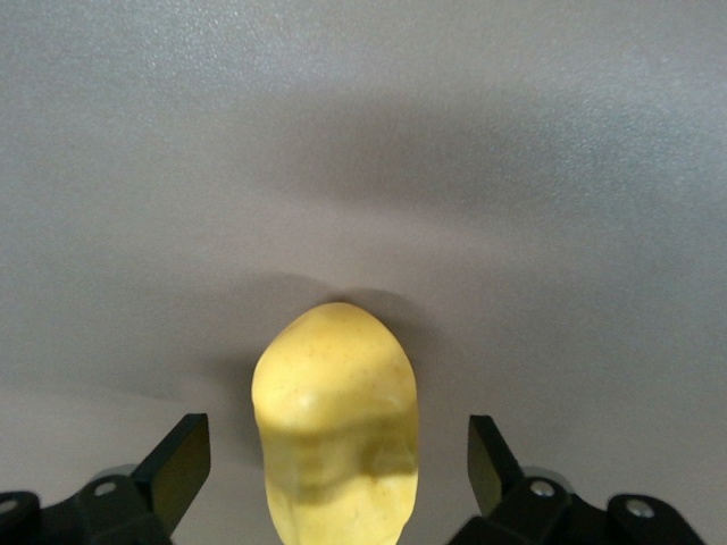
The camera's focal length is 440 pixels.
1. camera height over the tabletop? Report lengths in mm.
135 millimeters
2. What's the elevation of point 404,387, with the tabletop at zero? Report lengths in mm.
22 millimeters
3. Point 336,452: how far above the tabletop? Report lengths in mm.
38 millimeters
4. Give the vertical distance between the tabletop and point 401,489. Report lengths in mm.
33 millimeters
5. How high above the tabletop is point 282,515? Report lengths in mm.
38 millimeters
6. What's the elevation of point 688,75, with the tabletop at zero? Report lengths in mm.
0 millimeters
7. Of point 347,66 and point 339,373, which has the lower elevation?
Point 347,66
